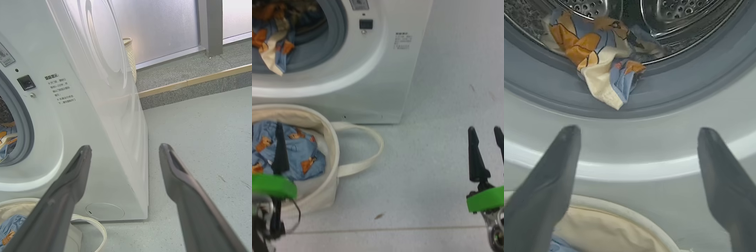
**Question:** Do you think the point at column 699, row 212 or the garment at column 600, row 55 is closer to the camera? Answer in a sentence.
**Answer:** The garment at column 600, row 55 is closest.

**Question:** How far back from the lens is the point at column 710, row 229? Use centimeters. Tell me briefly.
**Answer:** Around 41.2 centimetres.

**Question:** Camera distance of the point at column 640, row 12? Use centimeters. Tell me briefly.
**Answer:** 58.8 centimetres from the camera.

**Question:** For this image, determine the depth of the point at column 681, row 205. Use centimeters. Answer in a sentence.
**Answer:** I'd say 37.8 centimetres.

